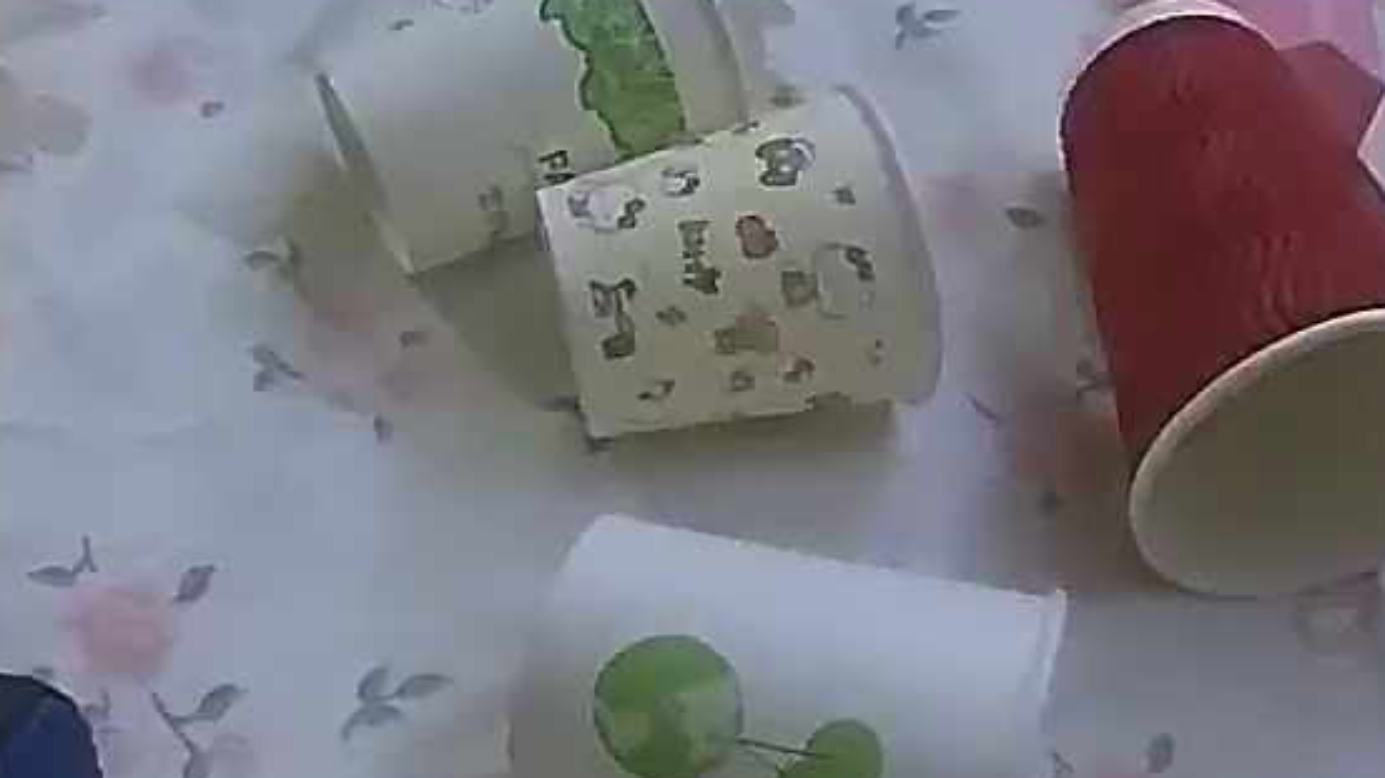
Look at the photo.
Q: If you cropped inward from the right edge of this photo, which would be cut off first, the red ribbed cup seen at (1313, 395) or the panda-print cup seen at (756, 269)? Format: JSON
A: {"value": "the red ribbed cup"}
Q: Numbering the items starting from the image's right edge, which gets number 1, the red ribbed cup seen at (1313, 395) or the panda-print cup seen at (756, 269)? Format: JSON
A: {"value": "the red ribbed cup"}
Q: Reading the photo as a north-up map, which of the panda-print cup seen at (756, 269) or the red ribbed cup seen at (1313, 395) would you reach first when walking in from its southern edge? Format: JSON
A: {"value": "the red ribbed cup"}
